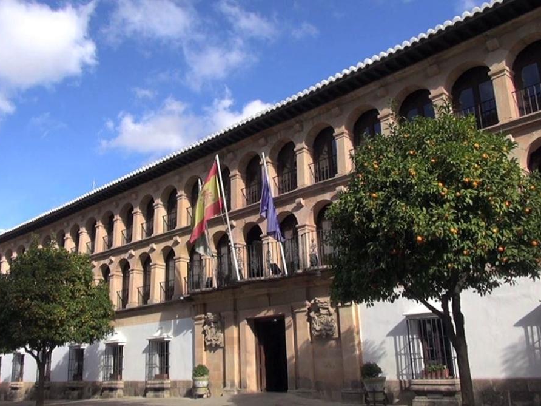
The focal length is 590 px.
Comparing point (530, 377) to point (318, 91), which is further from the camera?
point (318, 91)

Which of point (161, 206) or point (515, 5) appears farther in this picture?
point (161, 206)

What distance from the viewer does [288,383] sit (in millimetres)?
20397

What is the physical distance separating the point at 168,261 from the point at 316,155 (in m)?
9.36

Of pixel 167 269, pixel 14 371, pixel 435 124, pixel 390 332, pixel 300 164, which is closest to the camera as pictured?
pixel 435 124

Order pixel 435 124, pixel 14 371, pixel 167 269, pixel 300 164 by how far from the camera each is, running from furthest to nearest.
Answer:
pixel 14 371
pixel 167 269
pixel 300 164
pixel 435 124

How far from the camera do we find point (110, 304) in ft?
71.9

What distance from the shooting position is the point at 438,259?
33.8ft

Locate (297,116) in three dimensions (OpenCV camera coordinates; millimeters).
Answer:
(985, -3177, 21645)

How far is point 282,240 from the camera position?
20593 millimetres

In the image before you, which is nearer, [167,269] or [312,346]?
[312,346]

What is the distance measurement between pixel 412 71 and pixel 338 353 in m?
9.18

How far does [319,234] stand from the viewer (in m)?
20.6

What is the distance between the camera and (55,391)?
30.0m

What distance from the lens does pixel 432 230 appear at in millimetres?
9951

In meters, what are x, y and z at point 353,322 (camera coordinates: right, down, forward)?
(2.63, 3.78, 18.75)

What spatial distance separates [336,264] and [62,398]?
73.8ft

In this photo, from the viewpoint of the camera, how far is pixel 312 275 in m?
19.4

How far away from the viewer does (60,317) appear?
19.0m

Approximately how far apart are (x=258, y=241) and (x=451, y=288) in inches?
490

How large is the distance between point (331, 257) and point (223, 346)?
443 inches

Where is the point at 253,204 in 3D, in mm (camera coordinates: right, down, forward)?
(-668, 69, 22694)

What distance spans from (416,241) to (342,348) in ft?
30.7
